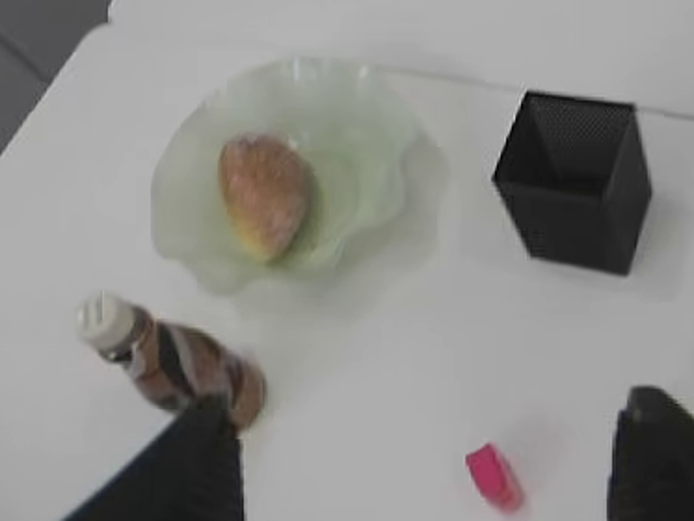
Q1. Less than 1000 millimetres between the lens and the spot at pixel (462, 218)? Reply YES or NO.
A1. YES.

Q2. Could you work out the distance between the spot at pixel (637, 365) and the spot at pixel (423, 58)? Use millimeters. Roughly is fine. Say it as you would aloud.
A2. Three hundred thirty-five millimetres.

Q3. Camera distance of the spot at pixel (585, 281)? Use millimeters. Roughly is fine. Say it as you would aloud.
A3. Six hundred seventeen millimetres.

